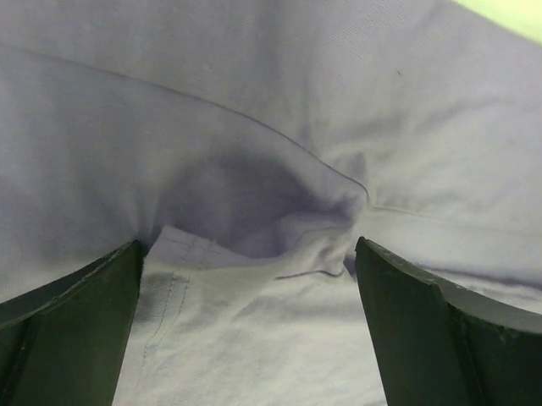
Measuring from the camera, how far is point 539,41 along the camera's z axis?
0.582ft

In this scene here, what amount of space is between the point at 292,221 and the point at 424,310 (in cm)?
8.2

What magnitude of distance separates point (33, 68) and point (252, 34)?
0.241ft

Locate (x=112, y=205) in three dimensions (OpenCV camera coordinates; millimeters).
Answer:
(-61, 1, 137)

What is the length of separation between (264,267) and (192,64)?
0.292ft

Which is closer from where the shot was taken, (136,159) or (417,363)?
(417,363)

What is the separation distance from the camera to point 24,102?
0.12 meters

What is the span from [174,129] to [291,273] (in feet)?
0.28

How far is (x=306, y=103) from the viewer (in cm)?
14.9

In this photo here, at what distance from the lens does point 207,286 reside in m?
0.16

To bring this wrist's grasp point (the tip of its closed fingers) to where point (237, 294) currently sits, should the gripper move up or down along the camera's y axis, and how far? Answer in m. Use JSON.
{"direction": "down", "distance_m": 0.023}

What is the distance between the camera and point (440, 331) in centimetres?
8.4

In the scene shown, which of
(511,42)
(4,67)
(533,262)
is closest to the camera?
(4,67)

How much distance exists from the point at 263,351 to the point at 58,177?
5.20 inches

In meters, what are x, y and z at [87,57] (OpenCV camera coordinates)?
(-0.060, -0.047, 0.116)

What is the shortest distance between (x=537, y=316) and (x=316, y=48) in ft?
0.36

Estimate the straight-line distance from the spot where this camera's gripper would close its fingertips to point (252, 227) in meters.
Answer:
0.01

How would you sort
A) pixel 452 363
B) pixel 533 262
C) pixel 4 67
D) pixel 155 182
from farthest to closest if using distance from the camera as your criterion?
1. pixel 533 262
2. pixel 155 182
3. pixel 4 67
4. pixel 452 363

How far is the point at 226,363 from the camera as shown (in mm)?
189

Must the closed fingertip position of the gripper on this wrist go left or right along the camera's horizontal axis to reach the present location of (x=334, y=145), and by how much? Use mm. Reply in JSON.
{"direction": "right", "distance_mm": 36}

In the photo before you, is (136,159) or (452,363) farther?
(136,159)

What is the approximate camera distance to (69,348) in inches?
3.34

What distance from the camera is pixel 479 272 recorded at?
23.3 cm

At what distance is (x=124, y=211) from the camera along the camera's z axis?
0.14 metres

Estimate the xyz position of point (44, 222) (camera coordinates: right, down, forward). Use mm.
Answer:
(-84, 7, 131)

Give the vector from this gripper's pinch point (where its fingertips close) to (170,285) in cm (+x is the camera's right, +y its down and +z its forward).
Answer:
(-3.3, 1.5, 0.2)

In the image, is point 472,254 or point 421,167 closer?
point 421,167
